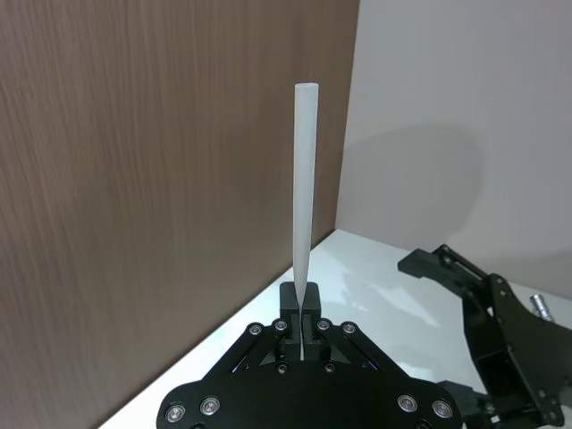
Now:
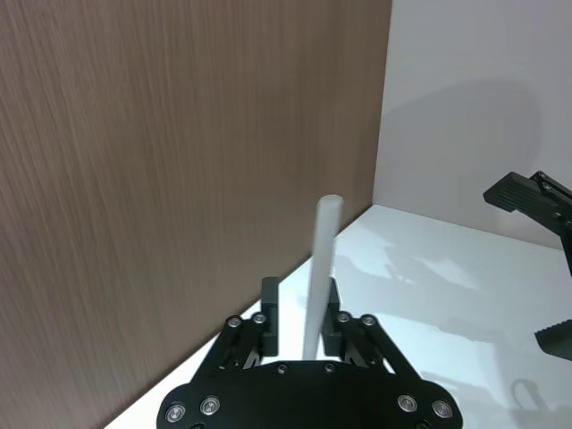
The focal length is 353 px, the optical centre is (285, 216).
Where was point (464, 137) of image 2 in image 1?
[418, 173]
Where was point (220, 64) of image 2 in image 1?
[185, 116]
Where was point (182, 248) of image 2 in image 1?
[145, 282]
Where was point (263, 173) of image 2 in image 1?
[226, 209]
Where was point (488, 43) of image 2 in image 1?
[439, 91]
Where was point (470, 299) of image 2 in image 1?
[415, 326]
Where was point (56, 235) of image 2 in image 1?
[24, 278]
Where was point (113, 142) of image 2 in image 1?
[81, 192]
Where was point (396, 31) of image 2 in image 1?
[359, 73]
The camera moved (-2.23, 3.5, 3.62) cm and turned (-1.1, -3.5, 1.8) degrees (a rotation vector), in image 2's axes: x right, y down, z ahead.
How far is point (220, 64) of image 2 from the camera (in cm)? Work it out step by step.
Match in image 1: (185, 116)
Lens distortion: small
With the camera's turn undone = (185, 116) rotated by (1.1, 3.5, -1.8) degrees = (204, 113)
Parallax in y = 113 − 64 = 49 px
Pixels from centre = 113 − 216 = -103 px
Depth = (focal length × move down − pixels from centre × move ahead) ÷ parallax = (353 × 3.5 − (-103) × 3.62) ÷ 49 = (1235.5 − (-372.86)) ÷ 49 = 1608.36 ÷ 49 = 32.8 cm
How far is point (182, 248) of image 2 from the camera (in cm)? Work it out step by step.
Match in image 1: (145, 282)
Lens distortion: small
With the camera's turn undone = (145, 282) rotated by (1.1, 3.5, -1.8) degrees = (172, 278)
Parallax in y = 278 − 248 = 30 px
Pixels from centre = 278 − 216 = 62 px
Depth = (focal length × move down − pixels from centre × move ahead) ÷ parallax = (353 × 3.5 − 62 × 3.62) ÷ 30 = (1235.5 − 224.44) ÷ 30 = 1011.06 ÷ 30 = 33.7 cm
